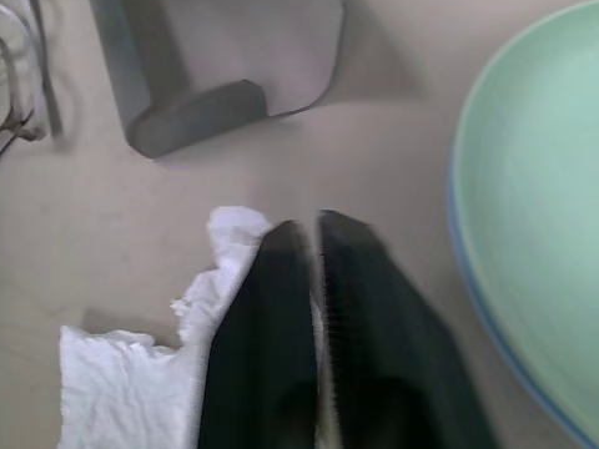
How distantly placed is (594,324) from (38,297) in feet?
0.65

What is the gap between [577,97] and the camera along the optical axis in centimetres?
21.0

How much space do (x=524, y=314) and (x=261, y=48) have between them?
0.16 m

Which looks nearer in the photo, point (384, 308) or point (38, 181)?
point (384, 308)

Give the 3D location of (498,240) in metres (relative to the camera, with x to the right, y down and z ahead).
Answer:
(0.071, 0.005, 0.182)

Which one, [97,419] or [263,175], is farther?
[263,175]

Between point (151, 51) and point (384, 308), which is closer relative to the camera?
point (384, 308)

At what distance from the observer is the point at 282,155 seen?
0.696 ft

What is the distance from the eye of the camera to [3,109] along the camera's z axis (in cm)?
22.7

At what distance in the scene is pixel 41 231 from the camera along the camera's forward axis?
19.7 centimetres

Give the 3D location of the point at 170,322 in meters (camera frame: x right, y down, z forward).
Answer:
(-0.047, 0.036, 0.180)

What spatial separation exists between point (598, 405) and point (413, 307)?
11.8 centimetres

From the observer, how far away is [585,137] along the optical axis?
0.669 ft

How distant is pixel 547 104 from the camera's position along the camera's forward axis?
0.682ft

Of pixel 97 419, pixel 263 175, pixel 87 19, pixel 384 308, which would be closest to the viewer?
pixel 384 308

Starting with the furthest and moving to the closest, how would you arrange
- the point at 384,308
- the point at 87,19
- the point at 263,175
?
1. the point at 87,19
2. the point at 263,175
3. the point at 384,308

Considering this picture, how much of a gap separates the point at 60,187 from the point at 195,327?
0.306ft

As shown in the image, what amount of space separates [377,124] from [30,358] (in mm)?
167

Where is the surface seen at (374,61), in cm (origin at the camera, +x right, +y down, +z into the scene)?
(3.6, -7.8, 23.5)

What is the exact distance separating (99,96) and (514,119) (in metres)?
0.19

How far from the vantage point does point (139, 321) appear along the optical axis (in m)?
0.18

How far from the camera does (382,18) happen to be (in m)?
0.25

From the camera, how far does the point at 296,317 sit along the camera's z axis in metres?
0.07
